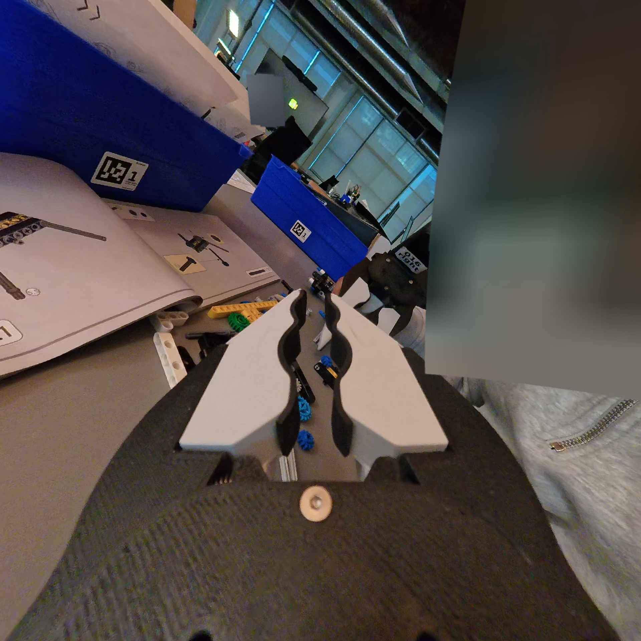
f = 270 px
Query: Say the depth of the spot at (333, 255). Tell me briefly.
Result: Estimated at 58.6 cm.
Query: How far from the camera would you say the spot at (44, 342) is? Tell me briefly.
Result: Maybe 11.9 cm.
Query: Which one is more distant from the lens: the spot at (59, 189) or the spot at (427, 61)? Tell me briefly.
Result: The farther one is the spot at (427, 61).
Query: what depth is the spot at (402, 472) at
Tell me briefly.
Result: The camera is 6.2 cm from the spot at (402, 472).
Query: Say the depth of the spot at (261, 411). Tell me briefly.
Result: About 7.2 cm from the camera.
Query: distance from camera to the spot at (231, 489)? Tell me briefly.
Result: Estimated at 5.2 cm.
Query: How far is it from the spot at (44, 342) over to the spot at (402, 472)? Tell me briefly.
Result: They're about 15.5 cm apart.
